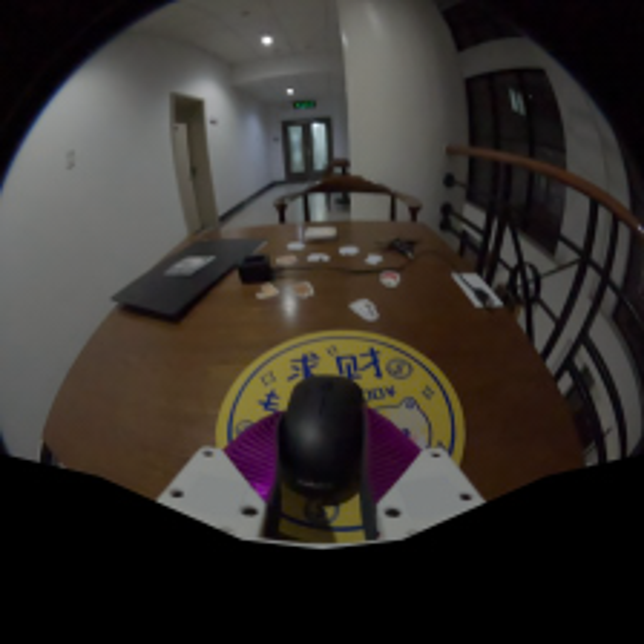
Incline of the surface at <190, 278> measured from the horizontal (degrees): 2
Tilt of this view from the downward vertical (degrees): 52
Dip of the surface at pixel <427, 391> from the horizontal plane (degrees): 0
